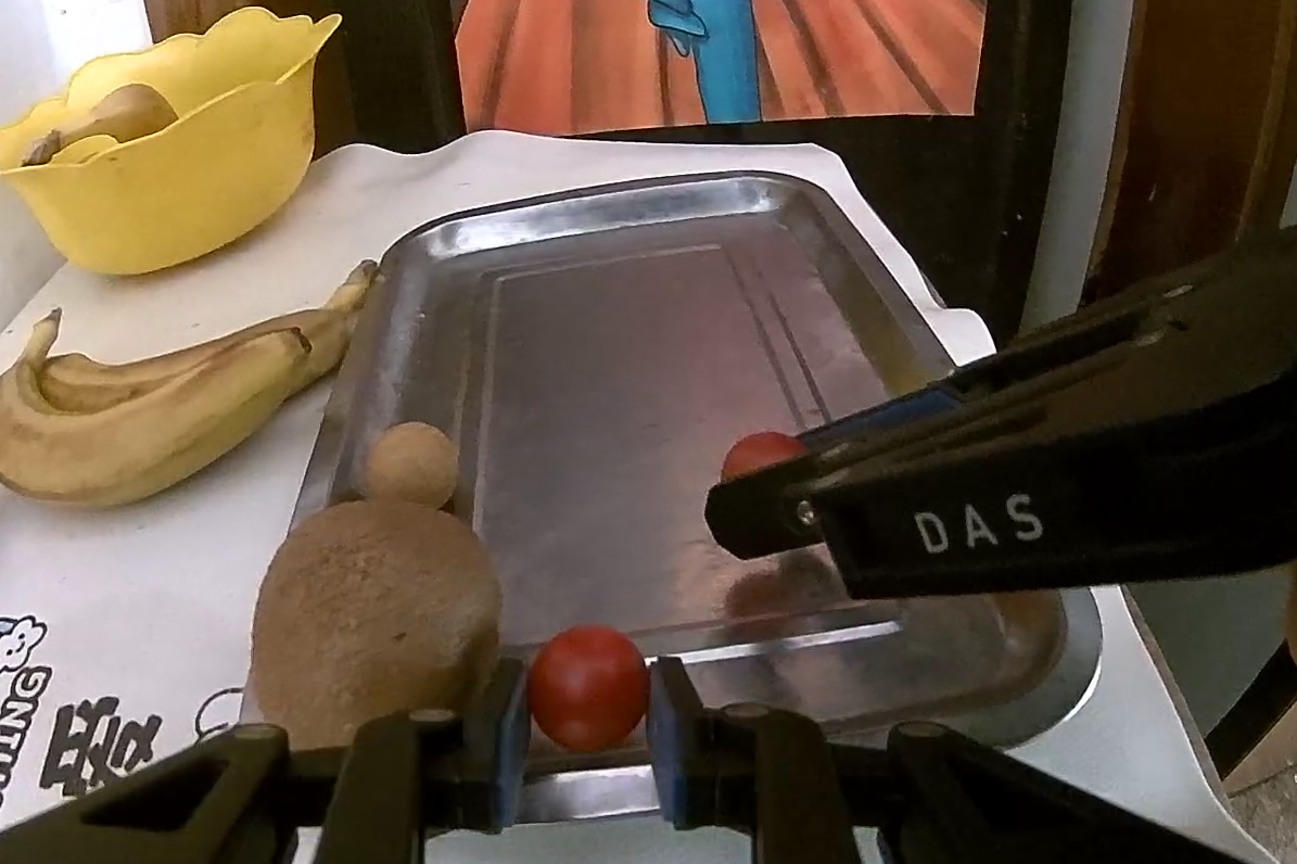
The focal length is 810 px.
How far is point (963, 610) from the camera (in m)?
0.191
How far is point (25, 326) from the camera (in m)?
0.373
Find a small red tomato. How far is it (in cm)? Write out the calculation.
Position in the image: (587, 686)
Endpoints: (587, 625), (587, 751)
Size in the image = 751 - 625 = 126 px
Actual size ≈ 2.3 cm
Depth = focal length · actual size / size in the image = 810 · 2.3 / 126 = 14.8 cm
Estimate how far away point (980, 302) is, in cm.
101.1
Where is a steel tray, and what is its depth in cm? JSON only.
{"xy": [648, 242], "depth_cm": 35.4}
